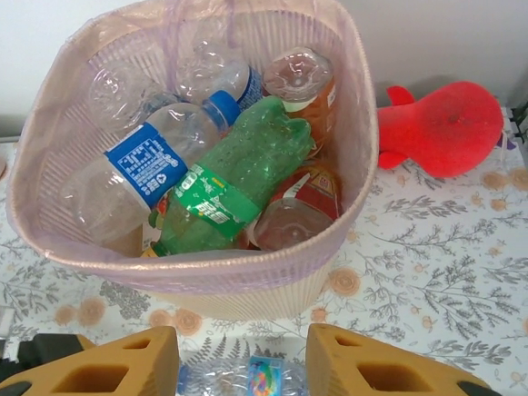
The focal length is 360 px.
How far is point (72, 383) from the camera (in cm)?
6.8
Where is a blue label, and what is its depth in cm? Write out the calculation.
Pixel: (143, 158)
Endpoints: (126, 138), (169, 187)
Span in the image = √((169 - 126)² + (187 - 138)²) = 65 px
True span ≈ 4.9 cm
Distance = focal length × true span / span in the image = 360 × 4.9 / 65 = 27.1 cm
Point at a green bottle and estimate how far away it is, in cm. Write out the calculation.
Pixel: (225, 190)
Endpoints: (195, 164), (257, 215)
Span in the image = √((257 - 195)² + (215 - 164)²) = 80 px
True span ≈ 5.7 cm
Distance = focal length × true span / span in the image = 360 × 5.7 / 80 = 25.6 cm
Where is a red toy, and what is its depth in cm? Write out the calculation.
Pixel: (448, 131)
Endpoints: (440, 88), (440, 177)
Span in the image = 177 - 88 = 89 px
True span ≈ 11.9 cm
Distance = focal length × true span / span in the image = 360 × 11.9 / 89 = 48.1 cm
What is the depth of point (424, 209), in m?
0.50
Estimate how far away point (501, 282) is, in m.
0.44
